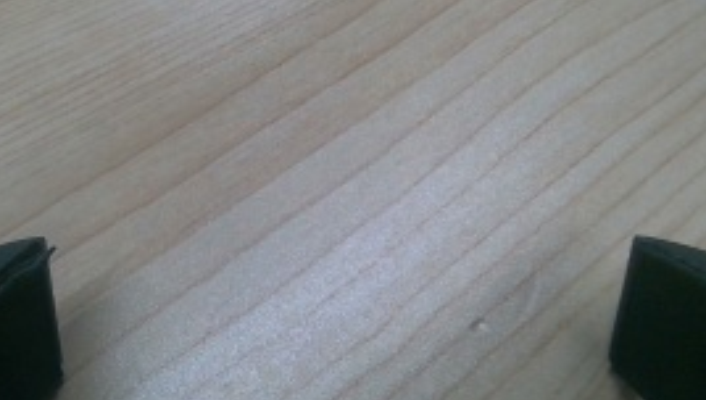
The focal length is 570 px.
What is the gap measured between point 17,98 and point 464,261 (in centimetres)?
9.7

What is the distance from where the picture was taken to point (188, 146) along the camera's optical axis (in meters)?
0.11

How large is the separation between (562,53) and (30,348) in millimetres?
121

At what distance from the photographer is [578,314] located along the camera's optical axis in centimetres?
10.5

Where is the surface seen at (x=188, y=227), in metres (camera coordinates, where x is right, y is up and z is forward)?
(-0.031, -0.005, 0.104)

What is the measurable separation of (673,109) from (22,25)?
0.470 feet

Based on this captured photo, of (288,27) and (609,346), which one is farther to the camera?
(288,27)

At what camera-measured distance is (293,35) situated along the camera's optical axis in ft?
0.42

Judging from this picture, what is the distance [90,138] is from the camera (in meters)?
0.11

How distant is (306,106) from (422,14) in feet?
0.12

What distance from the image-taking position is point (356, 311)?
100mm

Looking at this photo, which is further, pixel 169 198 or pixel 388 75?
pixel 388 75

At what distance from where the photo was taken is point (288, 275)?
0.334ft

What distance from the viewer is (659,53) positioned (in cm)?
13.8

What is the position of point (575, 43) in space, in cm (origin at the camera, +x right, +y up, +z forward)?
(4.9, 3.5, 13.7)

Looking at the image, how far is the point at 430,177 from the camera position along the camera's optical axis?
0.12 metres

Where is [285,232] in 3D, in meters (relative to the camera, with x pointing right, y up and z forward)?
(-0.013, -0.006, 0.106)

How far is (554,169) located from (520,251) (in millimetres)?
20

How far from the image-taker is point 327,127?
0.388ft

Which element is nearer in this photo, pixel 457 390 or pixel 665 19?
pixel 457 390
